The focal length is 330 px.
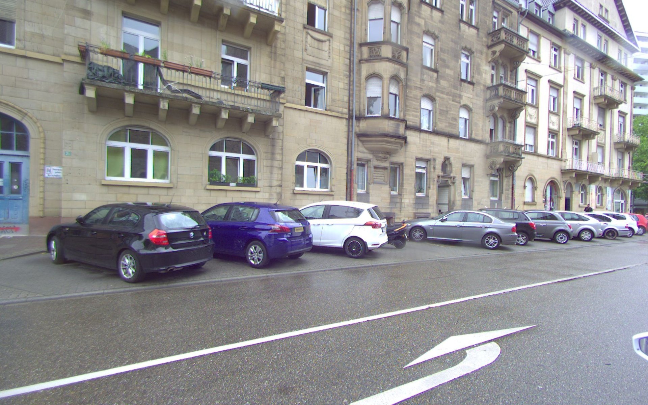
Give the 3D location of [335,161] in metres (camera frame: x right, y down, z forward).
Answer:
(0.44, -2.07, 16.34)

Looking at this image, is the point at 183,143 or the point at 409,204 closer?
the point at 183,143

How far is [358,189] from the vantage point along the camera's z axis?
1748 cm

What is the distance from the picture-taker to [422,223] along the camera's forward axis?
13.6 m

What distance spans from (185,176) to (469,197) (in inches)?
696

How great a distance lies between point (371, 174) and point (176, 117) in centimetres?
968

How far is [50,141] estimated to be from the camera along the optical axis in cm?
1057

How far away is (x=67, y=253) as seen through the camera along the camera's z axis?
711cm

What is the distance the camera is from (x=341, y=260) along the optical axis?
9582 mm

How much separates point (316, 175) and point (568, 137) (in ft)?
85.8

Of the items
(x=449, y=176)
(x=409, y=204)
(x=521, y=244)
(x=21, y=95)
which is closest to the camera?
(x=21, y=95)

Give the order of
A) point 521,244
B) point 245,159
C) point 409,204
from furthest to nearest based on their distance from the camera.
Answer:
point 409,204, point 245,159, point 521,244

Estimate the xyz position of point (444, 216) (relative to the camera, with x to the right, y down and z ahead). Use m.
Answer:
(4.76, 0.44, 13.39)

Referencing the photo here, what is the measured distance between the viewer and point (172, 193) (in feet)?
39.8

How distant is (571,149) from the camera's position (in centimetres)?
3092

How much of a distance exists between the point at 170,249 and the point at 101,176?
6.71 meters

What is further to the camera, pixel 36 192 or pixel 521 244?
pixel 521 244

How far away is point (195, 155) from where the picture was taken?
40.9ft

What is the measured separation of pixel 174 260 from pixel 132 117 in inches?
288

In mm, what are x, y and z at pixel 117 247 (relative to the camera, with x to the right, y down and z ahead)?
(-3961, 782, 6303)

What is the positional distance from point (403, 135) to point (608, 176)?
97.6 feet

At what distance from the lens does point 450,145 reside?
20902 millimetres

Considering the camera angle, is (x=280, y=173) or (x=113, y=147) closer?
(x=113, y=147)
